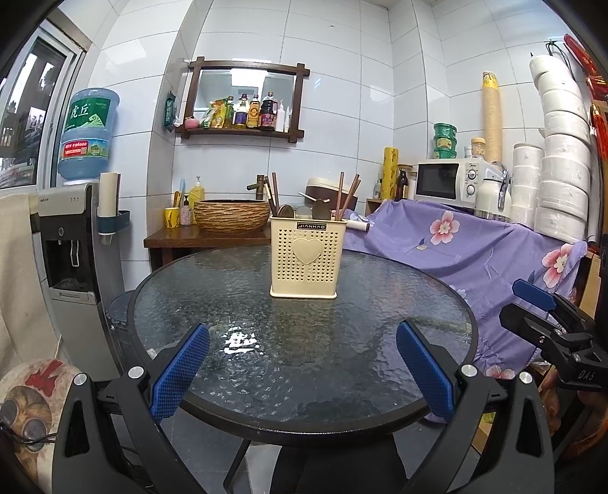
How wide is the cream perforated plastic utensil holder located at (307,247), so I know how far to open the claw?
5.1 in

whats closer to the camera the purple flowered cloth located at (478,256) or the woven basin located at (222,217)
The purple flowered cloth

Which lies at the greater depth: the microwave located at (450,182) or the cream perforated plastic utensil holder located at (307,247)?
The microwave

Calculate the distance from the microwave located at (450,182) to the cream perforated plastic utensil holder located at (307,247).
37.9 in

